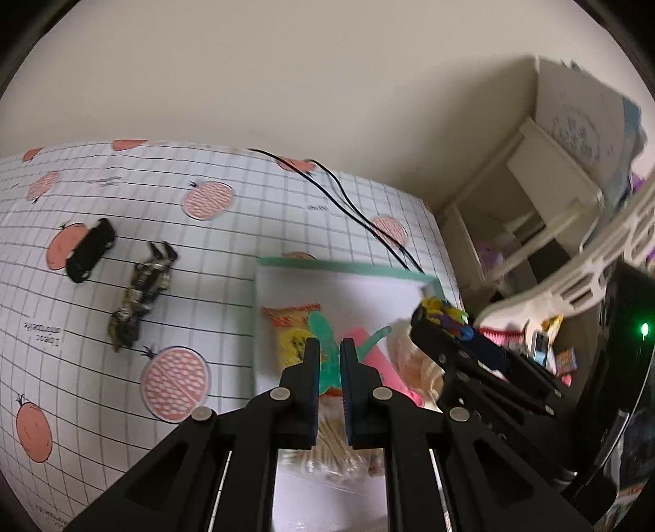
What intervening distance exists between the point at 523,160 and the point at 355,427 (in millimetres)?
508

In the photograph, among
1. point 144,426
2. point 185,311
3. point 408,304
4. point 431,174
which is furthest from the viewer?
point 431,174

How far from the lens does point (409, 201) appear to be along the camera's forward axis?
0.448 meters

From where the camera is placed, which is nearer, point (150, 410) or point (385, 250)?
point (150, 410)

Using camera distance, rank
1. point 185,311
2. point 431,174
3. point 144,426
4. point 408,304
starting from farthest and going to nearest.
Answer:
point 431,174
point 408,304
point 185,311
point 144,426

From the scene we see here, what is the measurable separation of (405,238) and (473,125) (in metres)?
0.246

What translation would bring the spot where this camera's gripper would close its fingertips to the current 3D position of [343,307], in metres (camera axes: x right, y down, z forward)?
(0.019, -0.002, 0.141)

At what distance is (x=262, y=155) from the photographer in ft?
1.156

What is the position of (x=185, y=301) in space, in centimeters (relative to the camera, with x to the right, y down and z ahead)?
(-14.0, 2.5, 22.3)

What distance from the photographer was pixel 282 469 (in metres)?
0.165

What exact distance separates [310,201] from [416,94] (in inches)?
9.34

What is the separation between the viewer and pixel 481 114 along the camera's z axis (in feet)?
0.985

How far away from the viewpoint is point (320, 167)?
1.254ft

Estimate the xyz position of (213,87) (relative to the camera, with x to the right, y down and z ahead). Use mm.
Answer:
(-162, -272, 258)

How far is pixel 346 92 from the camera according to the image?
0.288 m

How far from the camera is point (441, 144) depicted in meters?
0.362

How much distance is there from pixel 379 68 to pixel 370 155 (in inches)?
6.11

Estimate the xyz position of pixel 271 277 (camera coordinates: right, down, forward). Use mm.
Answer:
(-55, 1, 253)

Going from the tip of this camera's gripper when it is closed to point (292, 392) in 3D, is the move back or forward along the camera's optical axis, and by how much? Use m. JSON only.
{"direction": "back", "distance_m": 0.050}

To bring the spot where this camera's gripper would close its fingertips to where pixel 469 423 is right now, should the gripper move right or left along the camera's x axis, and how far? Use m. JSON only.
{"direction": "right", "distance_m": 0.045}

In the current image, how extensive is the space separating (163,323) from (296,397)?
0.189 meters

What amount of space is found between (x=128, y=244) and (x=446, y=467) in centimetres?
31.5

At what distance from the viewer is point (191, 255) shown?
0.245m

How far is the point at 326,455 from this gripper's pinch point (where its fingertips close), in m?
0.121

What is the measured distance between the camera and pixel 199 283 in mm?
237

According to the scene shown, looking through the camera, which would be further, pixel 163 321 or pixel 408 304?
pixel 408 304

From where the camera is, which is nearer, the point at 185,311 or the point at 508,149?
the point at 185,311
